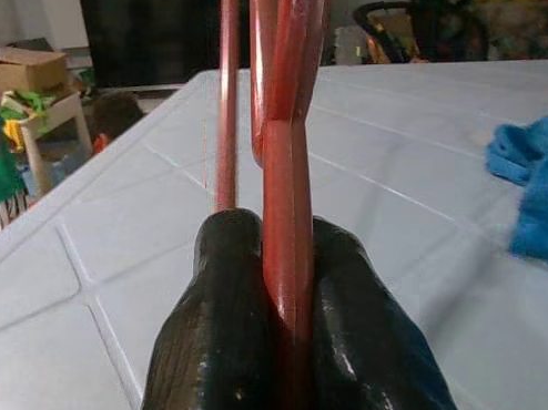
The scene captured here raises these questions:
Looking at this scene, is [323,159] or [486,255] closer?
[486,255]

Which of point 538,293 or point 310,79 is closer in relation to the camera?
point 310,79

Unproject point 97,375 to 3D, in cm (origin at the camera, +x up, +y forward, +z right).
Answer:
(-7.4, 19.2, -7.7)

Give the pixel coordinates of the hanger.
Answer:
[288, 162]

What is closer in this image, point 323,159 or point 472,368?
point 472,368

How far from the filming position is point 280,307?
6.6 centimetres

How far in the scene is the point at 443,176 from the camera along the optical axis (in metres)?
0.377

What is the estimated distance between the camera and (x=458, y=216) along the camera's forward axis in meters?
0.316

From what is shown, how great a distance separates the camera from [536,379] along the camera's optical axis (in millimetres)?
193

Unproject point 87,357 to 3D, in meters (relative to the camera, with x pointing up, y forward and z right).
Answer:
(-0.069, 0.201, -0.085)

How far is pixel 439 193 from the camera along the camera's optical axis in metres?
0.349

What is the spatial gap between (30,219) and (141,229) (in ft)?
0.292

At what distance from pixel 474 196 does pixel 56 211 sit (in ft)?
1.024

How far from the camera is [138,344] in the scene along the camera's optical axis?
0.684ft

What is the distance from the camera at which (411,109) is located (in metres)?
0.554

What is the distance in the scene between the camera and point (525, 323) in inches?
8.76

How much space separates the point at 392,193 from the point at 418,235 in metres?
0.063

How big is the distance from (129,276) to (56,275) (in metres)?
0.044
